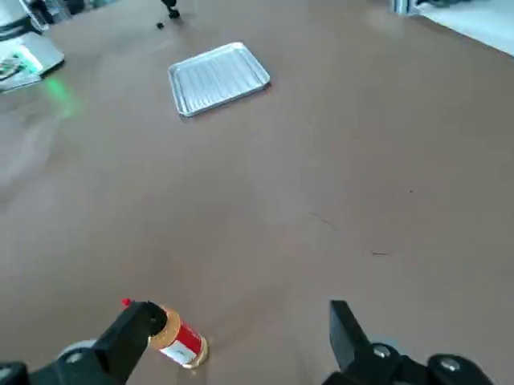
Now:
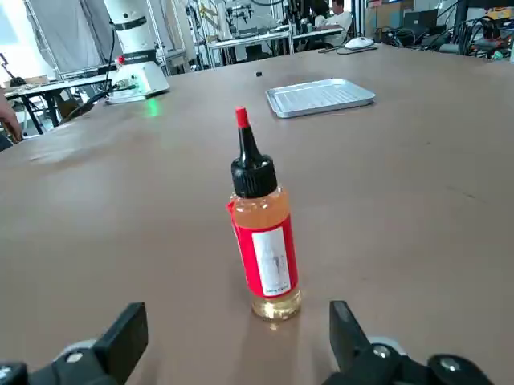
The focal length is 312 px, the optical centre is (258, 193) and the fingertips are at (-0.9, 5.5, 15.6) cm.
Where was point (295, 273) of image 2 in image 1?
[197, 345]
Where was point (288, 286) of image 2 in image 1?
[195, 354]
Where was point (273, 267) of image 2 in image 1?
[180, 355]
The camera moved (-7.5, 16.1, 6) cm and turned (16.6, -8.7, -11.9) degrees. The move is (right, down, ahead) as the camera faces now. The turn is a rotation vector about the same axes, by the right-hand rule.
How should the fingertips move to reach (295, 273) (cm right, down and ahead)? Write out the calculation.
Same point in image 1: (197, 345)
Lens distortion: small
Corrected for the turn = (197, 345) rotated by (-16.6, 8.7, 11.9) degrees = (192, 456)
Disparity in y = 456 - 273 = 183 px
Pixels from centre = 456 - 193 = 263 px
Depth = (focal length * move down - pixels from centre * move ahead) / disparity = (312 * 16.1 - 263 * 6) / 183 = (5023.2 - 1578) / 183 = 3445.2 / 183 = 18.8 cm
Right of the camera = (x - centre x) * depth / focal length = (295 - 258) * 18.8 / 312 = 2.2 cm
Down from the camera = (y - centre y) * depth / focal length = (273 - 193) * 18.8 / 312 = 4.8 cm
Offset = (right, down, depth) - fingertips = (2.2, 4.8, 18.8) - (-0.9, 5.5, 15.6) = (3.1, -0.7, 3.2) cm
Between the fingers? no
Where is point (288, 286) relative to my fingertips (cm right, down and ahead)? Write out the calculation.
Same point in image 1: (195, 354)
Lens distortion: small
Corrected for the turn = (195, 354) rotated by (-16.6, 8.7, 11.9) degrees = (187, 468)
Disparity in y = 468 - 286 = 182 px
Pixels from centre = 468 - 193 = 275 px
Depth = (focal length * move down - pixels from centre * move ahead) / disparity = (312 * 16.1 - 275 * 6) / 182 = (5023.2 - 1650) / 182 = 3373.2 / 182 = 18.5 cm
Right of the camera = (x - centre x) * depth / focal length = (288 - 258) * 18.5 / 312 = 1.8 cm
Down from the camera = (y - centre y) * depth / focal length = (286 - 193) * 18.5 / 312 = 5.5 cm
Offset = (right, down, depth) - fingertips = (1.8, 5.5, 18.5) - (-0.9, 5.5, 15.6) = (2.7, 0.0, 2.9) cm
Between the fingers? no
